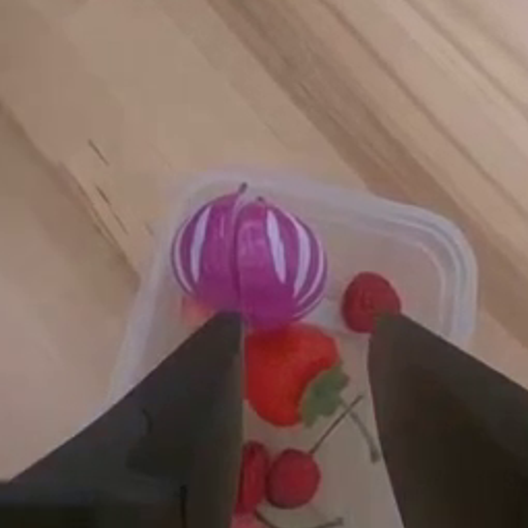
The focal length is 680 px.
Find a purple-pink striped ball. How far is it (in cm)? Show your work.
Position in the image: (247, 255)
Edge pixels: (185, 221), (318, 306)
Size in pixels = sqrt((318 - 185)^2 + (306 - 221)^2) = 158 px
Actual size: about 5.5 cm
Depth = focal length * actual size / size in pixels = 680 * 5.5 / 158 = 23.7 cm
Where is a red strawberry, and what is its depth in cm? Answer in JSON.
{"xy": [288, 367], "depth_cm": 25.8}
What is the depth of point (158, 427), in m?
0.067
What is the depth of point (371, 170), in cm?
32.7
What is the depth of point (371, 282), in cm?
29.0
